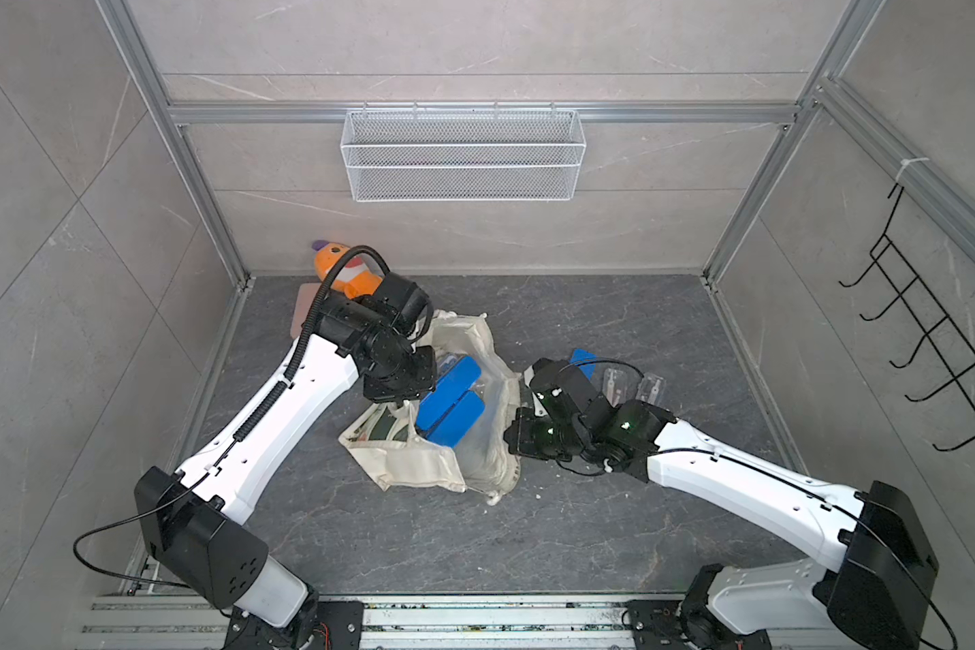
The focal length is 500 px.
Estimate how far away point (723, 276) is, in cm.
125.1
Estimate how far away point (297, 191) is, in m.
1.08
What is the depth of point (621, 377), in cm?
103.3
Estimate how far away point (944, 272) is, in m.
0.69
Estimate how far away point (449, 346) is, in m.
0.98
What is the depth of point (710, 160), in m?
1.03
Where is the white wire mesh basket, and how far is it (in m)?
(385, 164), 0.954 m
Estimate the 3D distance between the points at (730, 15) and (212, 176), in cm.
102.4
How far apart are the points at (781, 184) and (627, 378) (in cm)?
51.9
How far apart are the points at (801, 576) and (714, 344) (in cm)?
66.2
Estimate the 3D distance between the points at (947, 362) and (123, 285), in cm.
125.6
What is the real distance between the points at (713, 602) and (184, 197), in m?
1.16
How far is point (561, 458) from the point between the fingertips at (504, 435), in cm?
10.7
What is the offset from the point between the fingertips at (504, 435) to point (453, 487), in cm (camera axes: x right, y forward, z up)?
-8.3, -7.5, -5.8
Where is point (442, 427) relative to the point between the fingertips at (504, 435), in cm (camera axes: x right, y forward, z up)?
-10.4, 10.1, -0.9
